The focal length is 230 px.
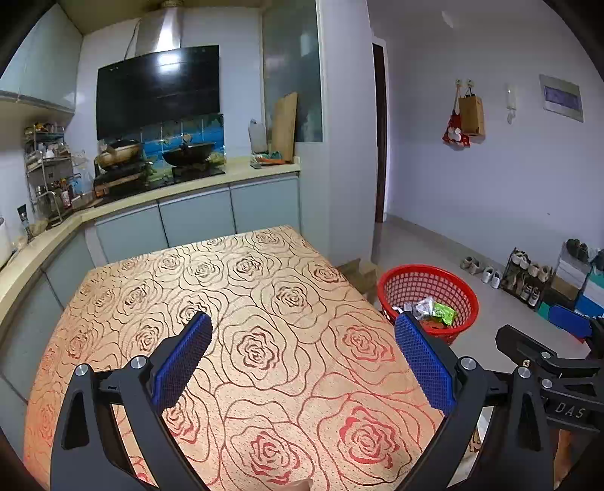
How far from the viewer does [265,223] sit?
123.1 cm

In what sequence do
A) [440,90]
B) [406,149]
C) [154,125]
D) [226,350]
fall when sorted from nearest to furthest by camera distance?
[226,350], [154,125], [440,90], [406,149]

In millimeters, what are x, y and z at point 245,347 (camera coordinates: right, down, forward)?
(-78, 132, 294)

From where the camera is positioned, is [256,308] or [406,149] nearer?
[256,308]

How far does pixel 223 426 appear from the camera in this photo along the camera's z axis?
18.7 centimetres

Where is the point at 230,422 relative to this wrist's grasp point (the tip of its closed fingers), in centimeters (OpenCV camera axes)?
(-7.7, 14.9, 6.2)

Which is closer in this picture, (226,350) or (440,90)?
(226,350)

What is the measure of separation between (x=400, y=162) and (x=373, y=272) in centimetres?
153.2

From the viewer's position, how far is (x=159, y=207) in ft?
3.029

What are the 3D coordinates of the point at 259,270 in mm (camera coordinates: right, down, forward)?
(-86, 39, 470)

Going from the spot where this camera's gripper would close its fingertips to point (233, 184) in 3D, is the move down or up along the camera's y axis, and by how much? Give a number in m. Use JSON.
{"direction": "up", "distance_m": 0.358}

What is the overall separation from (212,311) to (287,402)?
204 mm

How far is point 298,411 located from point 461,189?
2.099 m

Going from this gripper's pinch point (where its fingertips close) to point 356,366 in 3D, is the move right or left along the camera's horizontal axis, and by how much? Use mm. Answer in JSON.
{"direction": "right", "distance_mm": 68}

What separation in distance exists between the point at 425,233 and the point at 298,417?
2287 millimetres

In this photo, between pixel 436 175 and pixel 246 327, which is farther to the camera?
pixel 436 175

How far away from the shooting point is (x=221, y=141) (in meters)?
1.420

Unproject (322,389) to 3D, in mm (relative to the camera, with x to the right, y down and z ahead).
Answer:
(23, 159, 234)

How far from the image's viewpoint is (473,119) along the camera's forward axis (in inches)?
47.36

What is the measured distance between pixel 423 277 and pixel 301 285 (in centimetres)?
27.4

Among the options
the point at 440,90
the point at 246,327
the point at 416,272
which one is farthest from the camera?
the point at 440,90

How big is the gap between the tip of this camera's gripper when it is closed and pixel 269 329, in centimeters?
21.6

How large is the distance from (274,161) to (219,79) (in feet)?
2.400

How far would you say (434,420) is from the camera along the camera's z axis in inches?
6.78

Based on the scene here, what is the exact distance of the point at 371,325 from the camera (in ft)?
1.050

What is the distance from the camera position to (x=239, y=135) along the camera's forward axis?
145.9 cm

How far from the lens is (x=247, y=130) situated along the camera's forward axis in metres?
1.468
